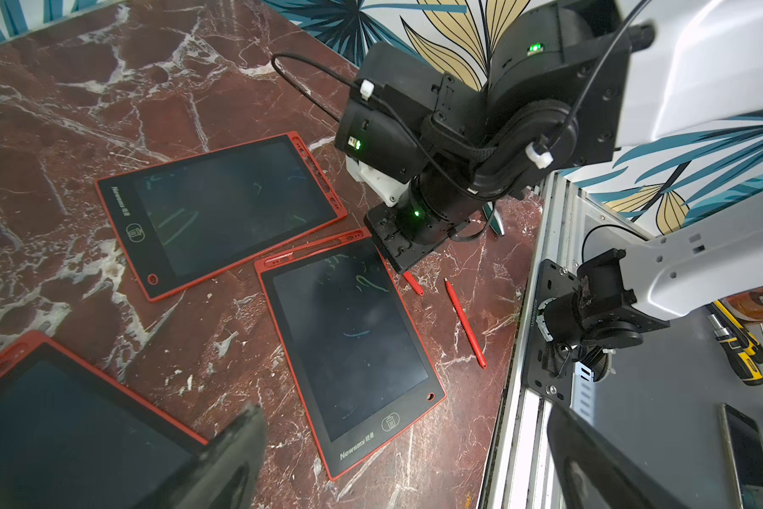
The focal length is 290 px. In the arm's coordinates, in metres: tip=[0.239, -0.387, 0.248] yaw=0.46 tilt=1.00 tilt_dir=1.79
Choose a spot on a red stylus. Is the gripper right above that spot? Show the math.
Red stylus: pixel (450, 290)
Going straight down, the gripper lands at: (328, 415)
Gap right in the picture ≈ 0.148 m
Gap up in the picture ≈ 0.141 m
Picture right, in the arm's axes = (cos(yaw), sin(yaw)) = (cos(0.46), sin(0.46)) = (0.896, 0.444)
Picture up, in the arm's axes = (-sin(yaw), cos(yaw)) = (-0.444, 0.896)
Move = gap right × picture right + gap up × picture up = 0.148 × (0.896, 0.444) + 0.141 × (-0.444, 0.896) = (0.070, 0.192) m
New position = tip + move = (0.239, -0.387) + (0.070, 0.192) = (0.309, -0.195) m
Distance to move = √(0.070² + 0.192²) = 0.204 m
Lined up (within 0.02 m)? 0.204 ≥ 0.02, so no
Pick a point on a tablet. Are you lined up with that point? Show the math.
Tablet: pixel (199, 213)
Going straight down, the gripper lands at: (328, 415)
Gap right in the picture ≈ -0.165 m
Gap up in the picture ≈ 0.190 m
Picture right, in the arm's axes = (cos(yaw), sin(yaw)) = (cos(0.46), sin(0.46)) = (0.896, 0.444)
Picture up, in the arm's axes = (-sin(yaw), cos(yaw)) = (-0.444, 0.896)
Move = gap right × picture right + gap up × picture up = -0.165 × (0.896, 0.444) + 0.190 × (-0.444, 0.896) = (-0.232, 0.097) m
New position = tip + move = (0.239, -0.387) + (-0.232, 0.097) = (0.007, -0.290) m
Distance to move = √((-0.232)² + 0.097²) = 0.251 m
Lined up (within 0.02 m)? 0.251 ≥ 0.02, so no
